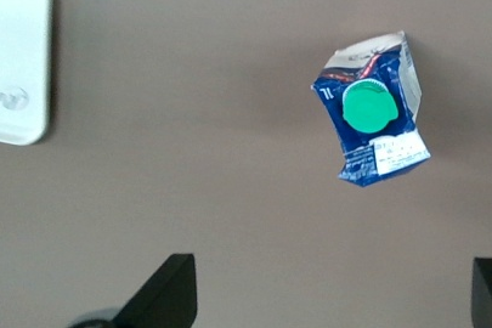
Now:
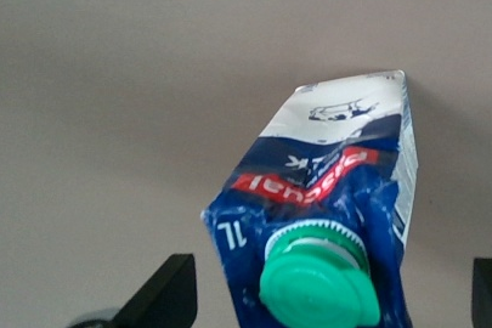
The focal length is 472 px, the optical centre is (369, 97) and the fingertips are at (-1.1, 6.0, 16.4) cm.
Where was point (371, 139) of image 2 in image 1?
[385, 51]
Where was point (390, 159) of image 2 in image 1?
[396, 57]
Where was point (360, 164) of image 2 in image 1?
[381, 56]
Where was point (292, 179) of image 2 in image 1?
[349, 73]
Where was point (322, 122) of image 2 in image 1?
[357, 60]
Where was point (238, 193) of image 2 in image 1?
[326, 78]
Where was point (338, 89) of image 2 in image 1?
[362, 45]
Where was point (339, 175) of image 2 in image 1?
[371, 65]
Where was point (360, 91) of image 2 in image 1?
[376, 43]
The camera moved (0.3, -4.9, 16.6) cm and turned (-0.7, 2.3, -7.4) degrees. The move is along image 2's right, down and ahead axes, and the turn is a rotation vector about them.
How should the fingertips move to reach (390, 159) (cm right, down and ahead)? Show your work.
Same point in image 1: (396, 57)
Lens distortion: small
With the camera's turn undone = (396, 57) rotated by (0.7, -2.3, 7.4) degrees = (382, 54)
Disparity in y = 54 - 159 = -105 px
Pixels from centre = 54 - 97 = -43 px
Depth = (focal length * move down - pixels from centre * move ahead) / disparity = (472 * (-4.9) - (-43) * 16.6) / (-105) = (-2312.8 - (-713.8)) / (-105) = -1599 / (-105) = 15.2 cm
Right of the camera = (x - centre x) * depth / focal length = (390 - 369) * 15.2 / 472 = 0.7 cm
Down from the camera = (y - centre y) * depth / focal length = (159 - 97) * 15.2 / 472 = 2.0 cm
Offset = (right, down, depth) - fingertips = (0.7, 2.0, 15.2) - (-1.1, 6.0, 16.4) = (1.8, -4.0, -1.2) cm
Would closing now pinch that exact spot? no
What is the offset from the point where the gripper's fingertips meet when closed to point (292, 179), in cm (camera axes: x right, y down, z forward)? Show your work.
Same point in image 1: (349, 73)
Lens distortion: small
With the camera's turn undone = (349, 73) rotated by (0.7, -2.3, 7.4) degrees = (334, 64)
Disparity in y = 64 - 179 = -115 px
Pixels from centre = 64 - 97 = -33 px
Depth = (focal length * move down - pixels from centre * move ahead) / disparity = (472 * (-4.9) - (-33) * 16.6) / (-115) = (-2312.8 - (-547.8)) / (-115) = -1765 / (-115) = 15.3 cm
Right of the camera = (x - centre x) * depth / focal length = (292 - 369) * 15.3 / 472 = -2.5 cm
Down from the camera = (y - centre y) * depth / focal length = (179 - 97) * 15.3 / 472 = 2.7 cm
Offset = (right, down, depth) - fingertips = (-2.5, 2.7, 15.3) - (-1.1, 6.0, 16.4) = (-1.4, -3.3, -1.1) cm
Would closing now pinch that exact spot? no
